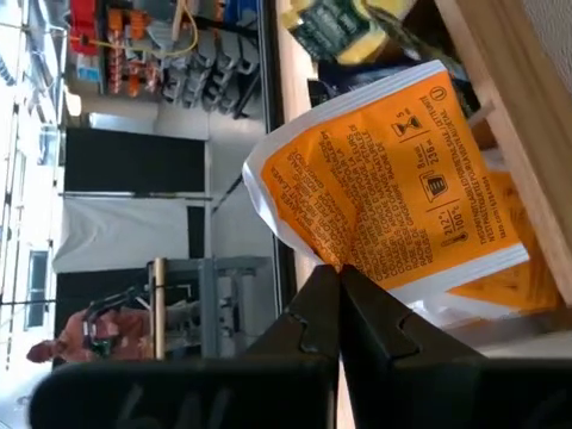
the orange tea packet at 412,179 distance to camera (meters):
0.11
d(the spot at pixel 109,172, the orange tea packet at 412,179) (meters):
4.83
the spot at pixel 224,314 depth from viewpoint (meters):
2.85
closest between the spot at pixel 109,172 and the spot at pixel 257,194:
spot at pixel 257,194
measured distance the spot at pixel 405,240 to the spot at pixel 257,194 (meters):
0.04
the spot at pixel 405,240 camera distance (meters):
0.11
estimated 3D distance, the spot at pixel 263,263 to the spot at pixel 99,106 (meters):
3.10
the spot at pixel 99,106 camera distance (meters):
4.58
